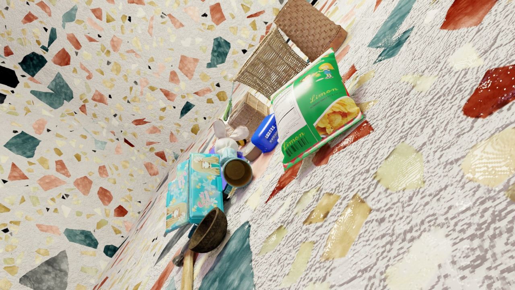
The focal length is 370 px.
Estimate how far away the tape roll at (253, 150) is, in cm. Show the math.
Opposite edges: (244, 145), (257, 158)
Physical size across the view ≈ 5.8 cm
Size in the image = √((257 − 244)² + (158 − 145)²) = 18 px
Distance from the camera = focal length × physical size ÷ size in the image = 370 × 5.8 ÷ 18 = 119.2 cm
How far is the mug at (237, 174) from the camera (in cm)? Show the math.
Opposite edges: (222, 173), (252, 173)
Physical size across the view ≈ 8.7 cm
Size in the image = 252 − 222 = 30 px
Distance from the camera = focal length × physical size ÷ size in the image = 370 × 8.7 ÷ 30 = 107.3 cm
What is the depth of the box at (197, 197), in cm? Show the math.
Opposite edges: (194, 153), (194, 223)
Physical size across the view ≈ 20.4 cm
Size in the image = 223 − 153 = 70 px
Distance from the camera = focal length × physical size ÷ size in the image = 370 × 20.4 ÷ 70 = 107.8 cm
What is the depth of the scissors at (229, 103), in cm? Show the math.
Opposite edges: (234, 81), (224, 121)
Physical size across the view ≈ 14.5 cm
Size in the image = √((234 − 224)² + (121 − 81)²) = 41 px
Distance from the camera = focal length × physical size ÷ size in the image = 370 × 14.5 ÷ 41 = 130.9 cm
